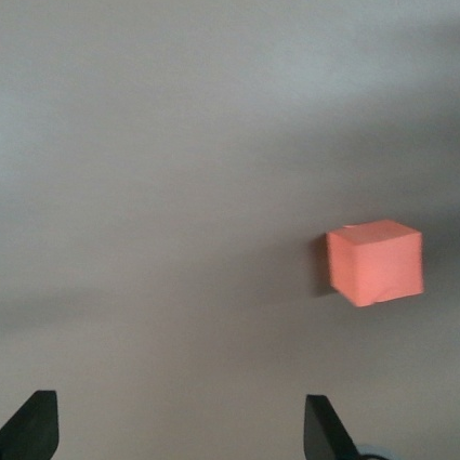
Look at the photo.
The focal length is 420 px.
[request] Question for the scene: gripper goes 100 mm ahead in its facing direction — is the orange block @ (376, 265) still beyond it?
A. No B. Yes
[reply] B. Yes
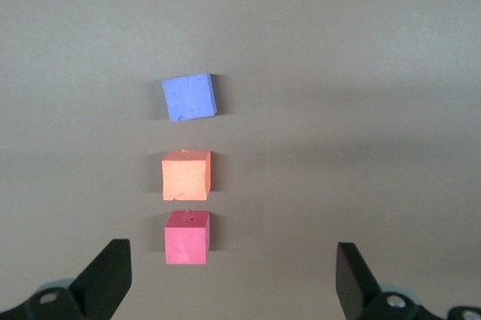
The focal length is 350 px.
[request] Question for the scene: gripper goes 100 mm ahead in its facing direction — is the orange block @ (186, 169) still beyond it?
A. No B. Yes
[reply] B. Yes
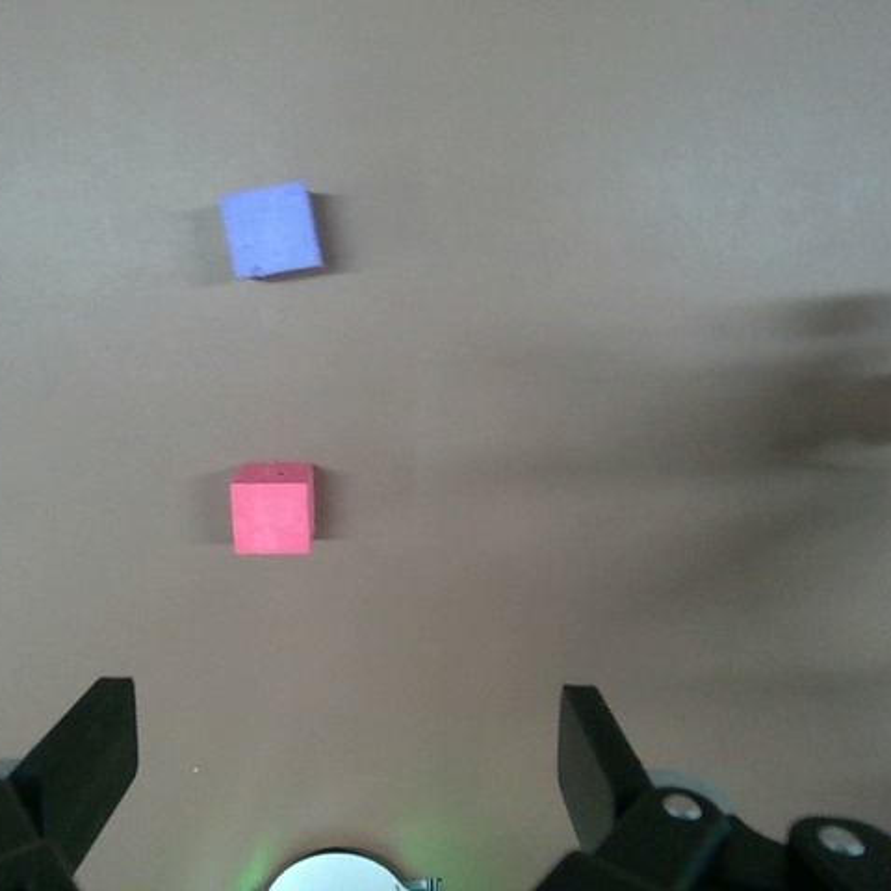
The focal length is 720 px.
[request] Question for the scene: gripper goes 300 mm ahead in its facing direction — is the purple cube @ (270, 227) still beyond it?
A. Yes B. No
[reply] A. Yes
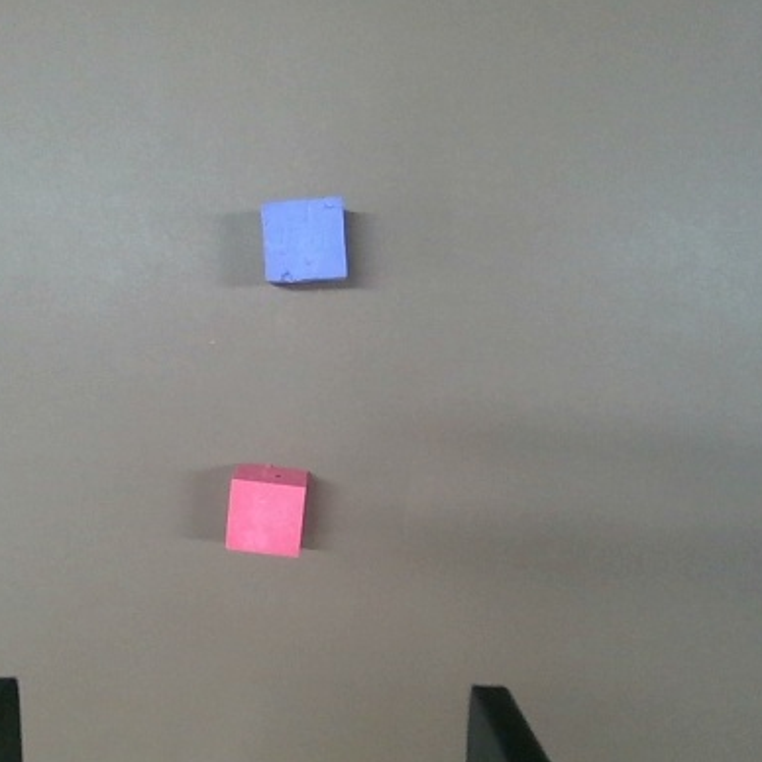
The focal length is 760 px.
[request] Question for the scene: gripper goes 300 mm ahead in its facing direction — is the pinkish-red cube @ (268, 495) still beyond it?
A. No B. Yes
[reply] B. Yes
